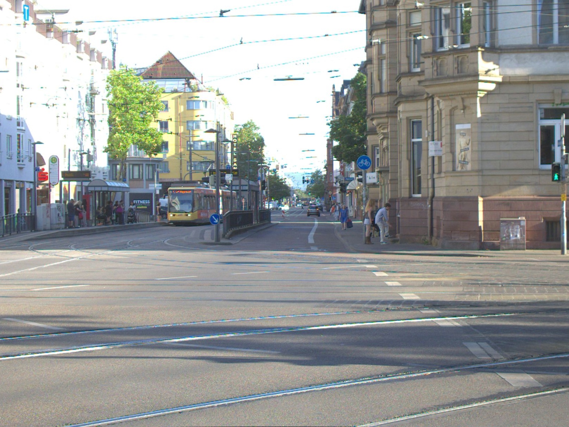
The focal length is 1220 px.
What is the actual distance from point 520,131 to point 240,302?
22.9 metres

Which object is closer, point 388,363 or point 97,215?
point 388,363

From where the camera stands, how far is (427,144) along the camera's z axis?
48.7m

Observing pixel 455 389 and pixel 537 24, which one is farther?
pixel 537 24

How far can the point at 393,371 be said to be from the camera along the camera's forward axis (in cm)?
1071

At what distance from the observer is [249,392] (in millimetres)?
9695

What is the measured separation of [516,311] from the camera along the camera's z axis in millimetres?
16681

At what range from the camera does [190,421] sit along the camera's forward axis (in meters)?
8.46

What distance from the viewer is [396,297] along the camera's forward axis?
19092 millimetres

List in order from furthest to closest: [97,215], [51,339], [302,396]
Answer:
[97,215]
[51,339]
[302,396]

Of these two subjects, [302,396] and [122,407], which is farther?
[302,396]

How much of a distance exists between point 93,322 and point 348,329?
320cm

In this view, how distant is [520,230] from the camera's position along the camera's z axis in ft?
126

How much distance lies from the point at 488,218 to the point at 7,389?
3056 cm

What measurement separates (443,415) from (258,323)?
6.60 meters

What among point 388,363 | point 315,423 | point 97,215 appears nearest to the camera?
point 315,423

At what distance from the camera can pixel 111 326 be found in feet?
48.8

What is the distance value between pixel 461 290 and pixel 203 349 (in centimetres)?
885

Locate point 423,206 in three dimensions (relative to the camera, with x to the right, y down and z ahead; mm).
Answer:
(5224, -239, 45891)

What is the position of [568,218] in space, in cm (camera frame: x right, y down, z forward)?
(902, 16, 3879)

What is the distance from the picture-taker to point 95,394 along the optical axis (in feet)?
30.6

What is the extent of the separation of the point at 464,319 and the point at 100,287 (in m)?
8.07

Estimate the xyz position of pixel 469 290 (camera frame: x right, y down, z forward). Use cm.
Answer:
(308, 127, 2032)
